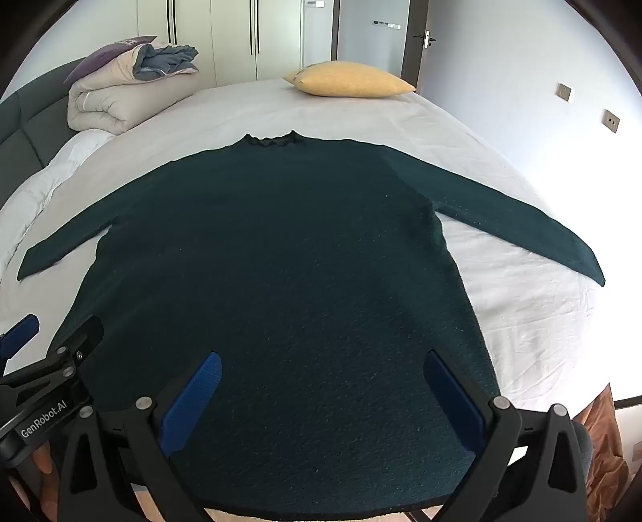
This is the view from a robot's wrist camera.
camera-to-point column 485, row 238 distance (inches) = 9.6
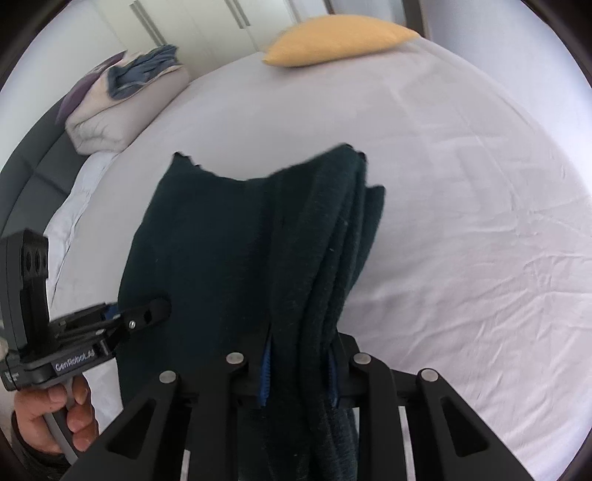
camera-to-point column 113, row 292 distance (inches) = 12.4
